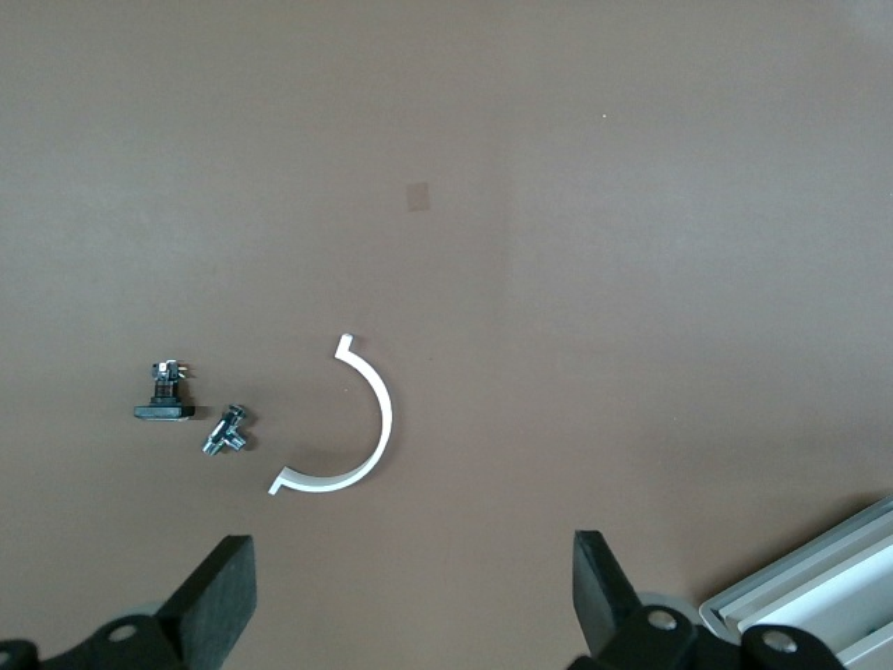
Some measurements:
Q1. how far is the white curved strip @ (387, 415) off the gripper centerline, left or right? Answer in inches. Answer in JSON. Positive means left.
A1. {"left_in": 2.3}

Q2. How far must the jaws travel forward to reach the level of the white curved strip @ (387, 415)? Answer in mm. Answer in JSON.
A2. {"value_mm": 420}

